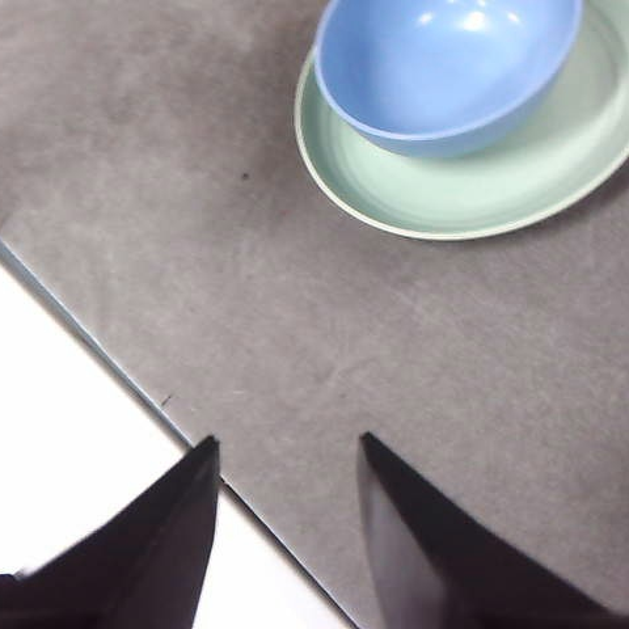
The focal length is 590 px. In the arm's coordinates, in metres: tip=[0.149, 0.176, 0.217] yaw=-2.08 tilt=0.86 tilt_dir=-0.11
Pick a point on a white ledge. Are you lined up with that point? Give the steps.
White ledge: pixel (15, 433)
Spot straight below the gripper: (446, 517)
Error right in the picture ≈ -0.273 m
Error up in the picture ≈ 0.056 m
Picture right, in the arm's axes = (cos(yaw), sin(yaw)) = (cos(-2.08), sin(-2.08)) = (-0.487, -0.873)
Picture up, in the arm's axes = (-sin(yaw), cos(yaw)) = (0.873, -0.487)
Move = error right × picture right + error up × picture up = -0.273 × (-0.487, -0.873) + 0.056 × (0.873, -0.487) = (0.182, 0.211) m
New position = tip + move = (0.149, 0.176) + (0.182, 0.211) = (0.331, 0.387) m
Length of the move = √(0.182² + 0.211²) = 0.279 m
Lined up (within 0.02 m)? 0.279 ≥ 0.02, so no
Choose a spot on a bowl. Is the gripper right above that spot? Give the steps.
Bowl: pixel (446, 64)
Spot straight below the gripper: (446, 517)
Error right in the picture ≈ 0.026 m
Error up in the picture ≈ 0.256 m
Picture right, in the arm's axes = (cos(yaw), sin(yaw)) = (cos(-2.08), sin(-2.08)) = (-0.487, -0.873)
Picture up, in the arm's axes = (-sin(yaw), cos(yaw)) = (0.873, -0.487)
Move = error right × picture right + error up × picture up = 0.026 × (-0.487, -0.873) + 0.256 × (0.873, -0.487) = (0.211, -0.147) m
New position = tip + move = (0.149, 0.176) + (0.211, -0.147) = (0.360, 0.029) m
Length of the move = √(0.211² + (-0.147)²) = 0.257 m
Lined up (within 0.02 m)? 0.257 ≥ 0.02, so no
